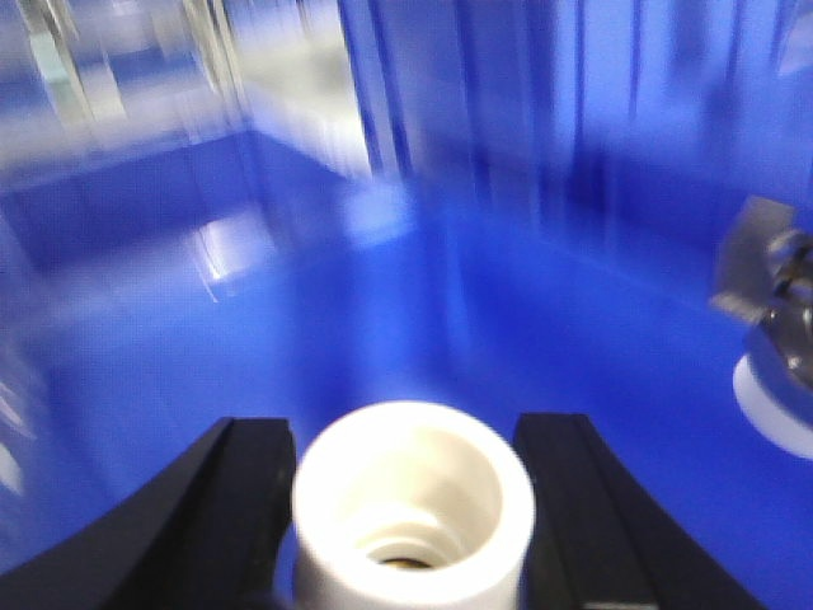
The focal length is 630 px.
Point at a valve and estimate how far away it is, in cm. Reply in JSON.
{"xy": [413, 502], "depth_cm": 10.3}
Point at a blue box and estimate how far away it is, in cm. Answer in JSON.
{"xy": [381, 305], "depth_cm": 48.0}
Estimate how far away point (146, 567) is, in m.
0.070
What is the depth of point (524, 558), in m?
0.084
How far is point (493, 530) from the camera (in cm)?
9.0
